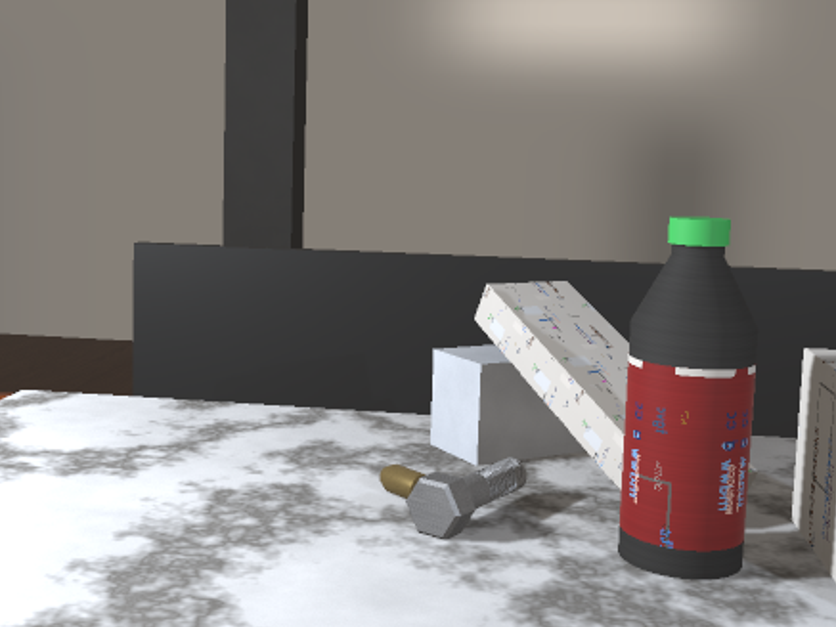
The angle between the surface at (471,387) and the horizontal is 90°.
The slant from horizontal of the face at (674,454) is 90°.
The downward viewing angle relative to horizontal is 8°.
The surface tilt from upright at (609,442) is 0°.
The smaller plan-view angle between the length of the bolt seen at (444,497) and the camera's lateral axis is 56°.
